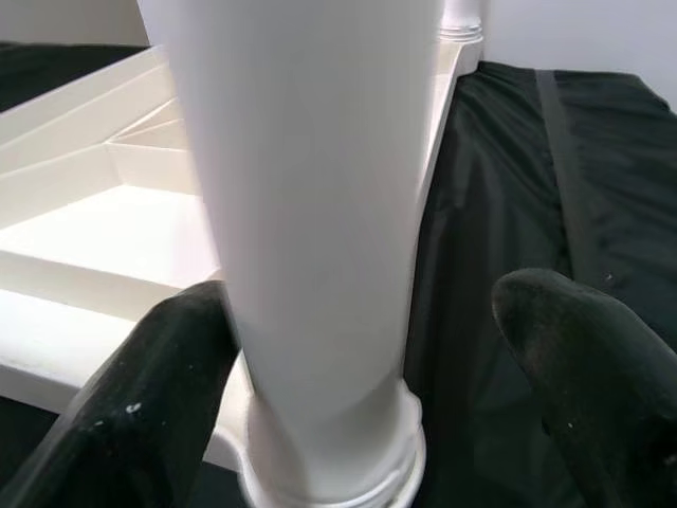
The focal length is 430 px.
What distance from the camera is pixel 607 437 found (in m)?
0.06

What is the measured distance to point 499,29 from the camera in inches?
19.48

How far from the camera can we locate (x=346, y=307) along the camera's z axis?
6.7cm

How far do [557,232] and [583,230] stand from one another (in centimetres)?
1.5

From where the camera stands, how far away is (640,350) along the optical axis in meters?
0.06

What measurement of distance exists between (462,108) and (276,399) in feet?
1.29

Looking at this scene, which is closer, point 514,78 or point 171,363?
point 171,363

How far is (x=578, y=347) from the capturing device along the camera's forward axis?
0.229 feet

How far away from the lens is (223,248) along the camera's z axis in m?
0.07

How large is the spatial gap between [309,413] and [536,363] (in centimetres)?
4.3

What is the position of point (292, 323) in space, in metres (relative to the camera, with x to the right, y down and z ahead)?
(-0.007, 0.012, 0.068)

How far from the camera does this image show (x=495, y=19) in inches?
19.31

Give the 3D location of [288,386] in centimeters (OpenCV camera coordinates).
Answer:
(-0.9, 2.5, 7.8)

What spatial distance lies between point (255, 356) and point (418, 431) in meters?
0.05

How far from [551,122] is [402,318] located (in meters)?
0.38

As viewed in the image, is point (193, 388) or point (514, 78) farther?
point (514, 78)

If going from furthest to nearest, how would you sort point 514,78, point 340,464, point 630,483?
point 514,78, point 340,464, point 630,483

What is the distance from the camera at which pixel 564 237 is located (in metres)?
0.23

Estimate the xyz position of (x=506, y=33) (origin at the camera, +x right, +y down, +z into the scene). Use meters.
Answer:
(0.196, -0.251, 0.496)

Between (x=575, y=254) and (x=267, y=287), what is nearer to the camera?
(x=267, y=287)

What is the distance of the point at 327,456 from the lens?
0.09 meters

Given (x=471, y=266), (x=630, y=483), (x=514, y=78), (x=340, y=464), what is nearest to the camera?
(x=630, y=483)

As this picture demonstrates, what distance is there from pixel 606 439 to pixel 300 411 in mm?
50
